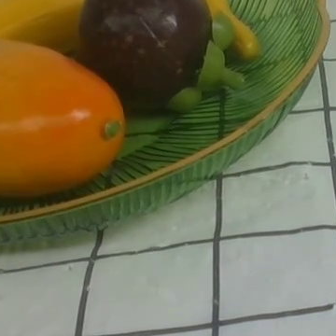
the depth at the dark mangosteen located at (144, 31)? [m] Answer: From the lens, the dark mangosteen located at (144, 31) is about 0.359 m away.
Seen from the camera, which is farther off, the yellow banana located at (8, 11) or the spot at (189, 269)? Answer: Ranking the yellow banana located at (8, 11) and the spot at (189, 269) by depth, the farther comes out as the yellow banana located at (8, 11).
The spot at (37, 180) vs the spot at (297, 0): is the first one nearer the camera? Answer: yes
